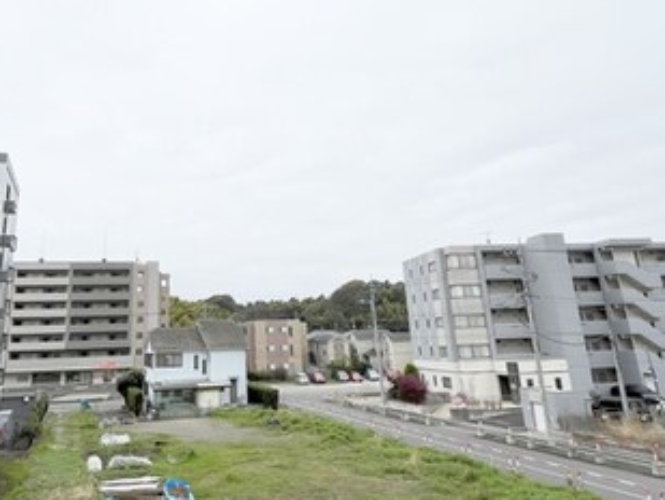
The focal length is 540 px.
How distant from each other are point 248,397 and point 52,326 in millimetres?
33187

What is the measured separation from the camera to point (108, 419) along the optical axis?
4157cm

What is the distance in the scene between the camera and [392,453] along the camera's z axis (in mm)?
27283

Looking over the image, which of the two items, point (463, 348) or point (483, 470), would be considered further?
point (463, 348)

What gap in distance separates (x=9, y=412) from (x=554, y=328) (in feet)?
146

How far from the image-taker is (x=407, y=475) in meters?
23.6

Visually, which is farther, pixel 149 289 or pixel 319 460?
pixel 149 289

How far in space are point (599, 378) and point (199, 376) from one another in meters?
33.2

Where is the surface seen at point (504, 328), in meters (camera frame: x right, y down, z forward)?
(13.89, 6.30, 49.79)

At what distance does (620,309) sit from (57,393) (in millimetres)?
57268

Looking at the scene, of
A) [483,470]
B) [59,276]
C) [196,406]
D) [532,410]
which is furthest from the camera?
[59,276]

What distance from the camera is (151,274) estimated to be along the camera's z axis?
7294cm

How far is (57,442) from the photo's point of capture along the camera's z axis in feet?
103

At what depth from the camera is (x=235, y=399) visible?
49.4 m

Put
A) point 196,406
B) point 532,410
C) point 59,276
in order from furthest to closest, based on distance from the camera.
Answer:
point 59,276 > point 196,406 > point 532,410

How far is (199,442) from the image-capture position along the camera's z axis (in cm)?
3109

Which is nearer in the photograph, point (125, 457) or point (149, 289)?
point (125, 457)

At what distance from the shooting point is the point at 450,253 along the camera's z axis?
50.7 metres

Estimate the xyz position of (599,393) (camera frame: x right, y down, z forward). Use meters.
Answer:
(19.91, 10.67, 47.26)

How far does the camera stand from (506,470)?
24.9 metres

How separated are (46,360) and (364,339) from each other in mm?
43847

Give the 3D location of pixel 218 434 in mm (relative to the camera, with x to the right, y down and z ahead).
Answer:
(-7448, 11300, 34638)

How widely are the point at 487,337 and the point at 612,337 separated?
968 centimetres
